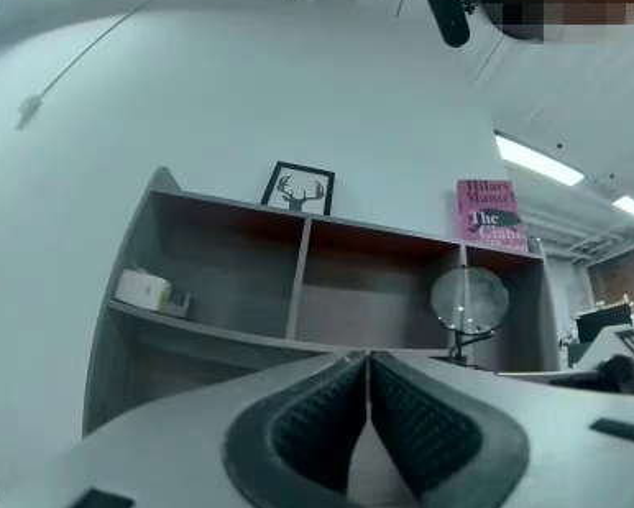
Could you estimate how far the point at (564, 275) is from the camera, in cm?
It's 263.3 cm away.

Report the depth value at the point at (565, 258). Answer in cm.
Roughly 272.4 cm from the viewpoint.

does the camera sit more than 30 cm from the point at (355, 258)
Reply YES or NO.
YES

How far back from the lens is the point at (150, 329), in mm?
Depth: 453 mm.

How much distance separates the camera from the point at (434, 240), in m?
Looks like 0.447 m.

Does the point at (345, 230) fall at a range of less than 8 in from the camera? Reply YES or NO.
NO

